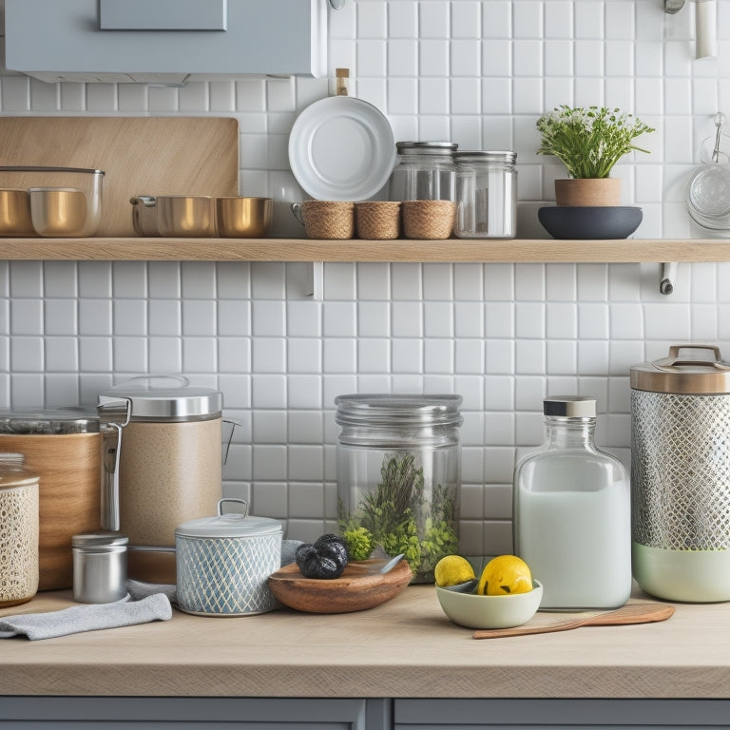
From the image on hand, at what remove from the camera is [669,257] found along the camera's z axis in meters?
1.85

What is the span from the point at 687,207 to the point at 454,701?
1.15 m

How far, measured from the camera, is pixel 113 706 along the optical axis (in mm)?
1480

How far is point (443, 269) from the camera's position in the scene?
6.88 feet

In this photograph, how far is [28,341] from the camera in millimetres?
2127

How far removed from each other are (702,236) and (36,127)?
142 cm

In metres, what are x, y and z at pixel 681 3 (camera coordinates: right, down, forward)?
(0.64, -0.74, 2.00)

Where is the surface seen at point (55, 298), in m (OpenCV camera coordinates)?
(-0.67, -0.14, 2.12)

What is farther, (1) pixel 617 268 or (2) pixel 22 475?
(1) pixel 617 268

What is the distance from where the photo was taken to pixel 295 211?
200 cm

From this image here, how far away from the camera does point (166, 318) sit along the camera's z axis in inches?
83.4

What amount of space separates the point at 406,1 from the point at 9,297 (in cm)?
106

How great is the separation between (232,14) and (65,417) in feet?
2.65

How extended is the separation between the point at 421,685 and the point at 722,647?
0.48 m

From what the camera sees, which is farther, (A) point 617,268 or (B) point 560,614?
(A) point 617,268

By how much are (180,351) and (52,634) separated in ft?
2.37

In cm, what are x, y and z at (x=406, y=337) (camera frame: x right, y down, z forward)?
(9, -6, 210)

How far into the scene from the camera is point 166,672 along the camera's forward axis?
1.46 m

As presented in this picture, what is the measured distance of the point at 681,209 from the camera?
2.07 meters

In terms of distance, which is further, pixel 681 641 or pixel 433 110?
pixel 433 110

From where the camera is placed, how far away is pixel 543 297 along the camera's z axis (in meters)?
2.09
